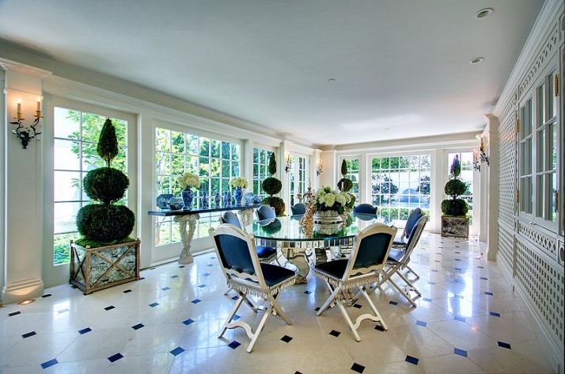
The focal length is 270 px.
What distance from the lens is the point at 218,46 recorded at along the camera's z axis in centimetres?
264

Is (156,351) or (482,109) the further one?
(482,109)

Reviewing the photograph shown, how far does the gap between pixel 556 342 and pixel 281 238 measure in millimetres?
2128

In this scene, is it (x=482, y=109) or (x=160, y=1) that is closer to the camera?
(x=160, y=1)

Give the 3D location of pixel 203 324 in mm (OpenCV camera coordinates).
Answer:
(-708, 1235, 2418)

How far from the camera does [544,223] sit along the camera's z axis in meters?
2.23

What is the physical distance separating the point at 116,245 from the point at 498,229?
5619mm

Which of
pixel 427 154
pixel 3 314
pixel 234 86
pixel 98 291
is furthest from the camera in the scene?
pixel 427 154

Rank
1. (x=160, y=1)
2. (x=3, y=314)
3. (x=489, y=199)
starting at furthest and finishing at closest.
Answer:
(x=489, y=199), (x=3, y=314), (x=160, y=1)

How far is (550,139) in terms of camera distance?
219cm

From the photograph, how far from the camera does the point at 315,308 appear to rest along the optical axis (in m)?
2.74

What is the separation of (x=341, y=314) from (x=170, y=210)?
273 centimetres

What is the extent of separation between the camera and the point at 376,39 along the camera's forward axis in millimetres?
2459

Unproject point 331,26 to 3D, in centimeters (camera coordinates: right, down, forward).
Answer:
(42, -136, 228)

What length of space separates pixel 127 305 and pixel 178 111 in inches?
115

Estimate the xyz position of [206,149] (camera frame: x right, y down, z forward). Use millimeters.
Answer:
(-1426, -709, 5074)

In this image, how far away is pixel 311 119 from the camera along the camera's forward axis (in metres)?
5.45

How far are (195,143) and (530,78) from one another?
15.1 feet

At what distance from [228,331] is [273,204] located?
3.92 meters

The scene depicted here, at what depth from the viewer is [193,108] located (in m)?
4.65

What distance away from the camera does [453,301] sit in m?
2.89

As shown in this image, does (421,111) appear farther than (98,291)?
Yes

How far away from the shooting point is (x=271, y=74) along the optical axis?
3301mm
